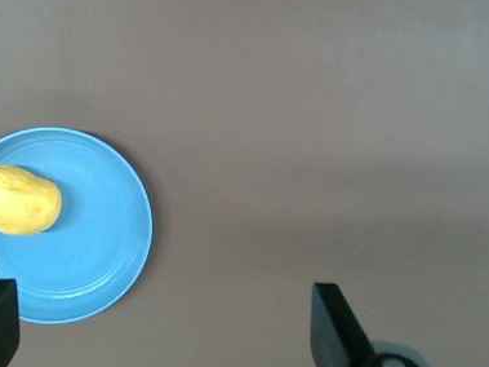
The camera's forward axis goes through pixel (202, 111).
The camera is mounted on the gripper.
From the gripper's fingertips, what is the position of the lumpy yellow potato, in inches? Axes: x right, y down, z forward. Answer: (-6.5, 0.8, 11.5)
